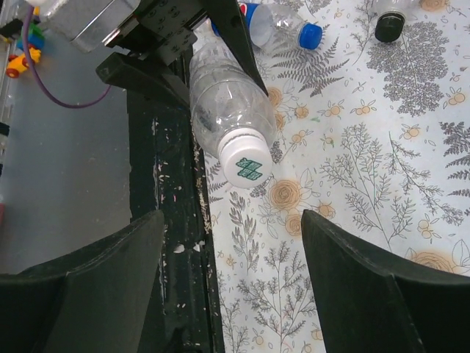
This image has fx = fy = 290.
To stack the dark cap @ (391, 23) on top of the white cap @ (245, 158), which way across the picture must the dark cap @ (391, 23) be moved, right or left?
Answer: Left
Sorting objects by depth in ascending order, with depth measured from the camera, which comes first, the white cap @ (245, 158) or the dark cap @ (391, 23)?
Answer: The white cap
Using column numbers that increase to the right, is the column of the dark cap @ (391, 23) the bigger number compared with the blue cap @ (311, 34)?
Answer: Yes
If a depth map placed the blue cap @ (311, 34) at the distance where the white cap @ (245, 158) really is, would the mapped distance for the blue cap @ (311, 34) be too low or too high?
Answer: Too low
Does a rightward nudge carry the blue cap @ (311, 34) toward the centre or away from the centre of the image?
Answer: Away from the centre
